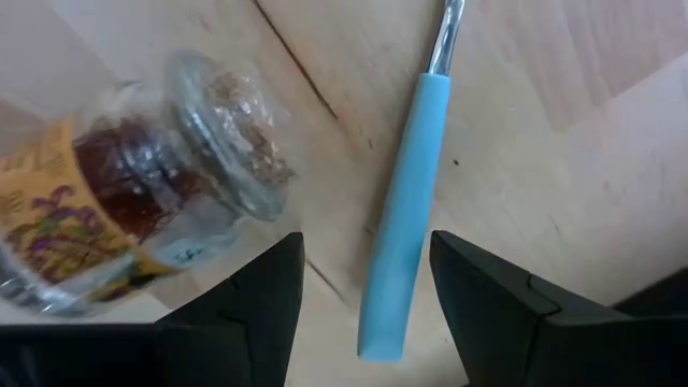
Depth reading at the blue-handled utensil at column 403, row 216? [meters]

approx. 0.101 meters

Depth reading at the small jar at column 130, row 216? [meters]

approx. 0.067 meters

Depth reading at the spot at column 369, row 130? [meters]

approx. 0.101 meters

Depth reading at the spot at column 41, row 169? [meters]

approx. 0.064 meters

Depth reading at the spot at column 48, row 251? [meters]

approx. 0.065 meters

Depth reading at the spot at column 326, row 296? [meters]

approx. 0.125 meters

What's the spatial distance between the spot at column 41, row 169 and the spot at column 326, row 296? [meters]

approx. 0.089 meters

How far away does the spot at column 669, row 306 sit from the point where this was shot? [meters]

approx. 0.130 meters

